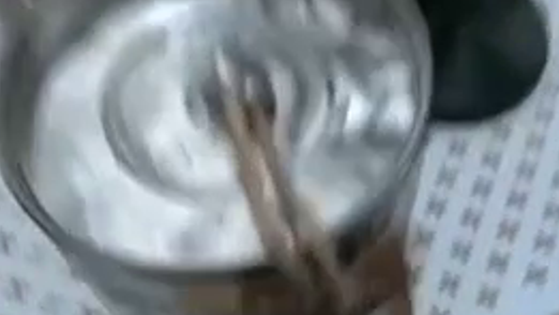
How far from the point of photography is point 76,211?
121 millimetres

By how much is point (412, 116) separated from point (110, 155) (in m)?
0.054

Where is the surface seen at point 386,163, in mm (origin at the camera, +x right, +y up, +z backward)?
(19, -1, -121)

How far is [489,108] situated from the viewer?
21.8cm

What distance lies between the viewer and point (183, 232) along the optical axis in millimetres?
116

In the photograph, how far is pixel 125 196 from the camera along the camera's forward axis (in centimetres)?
12.2

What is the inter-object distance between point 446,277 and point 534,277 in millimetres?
26

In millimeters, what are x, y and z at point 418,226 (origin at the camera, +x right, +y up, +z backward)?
(42, -20, -203)

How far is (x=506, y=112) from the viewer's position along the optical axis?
8.69 inches

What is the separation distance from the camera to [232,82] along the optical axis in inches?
5.28

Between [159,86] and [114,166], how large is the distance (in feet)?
0.062

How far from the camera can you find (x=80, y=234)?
0.118 metres

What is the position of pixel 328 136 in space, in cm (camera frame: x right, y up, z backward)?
(0.9, 0.4, -12.5)

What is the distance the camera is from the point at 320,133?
126 mm

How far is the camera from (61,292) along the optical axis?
20.0cm
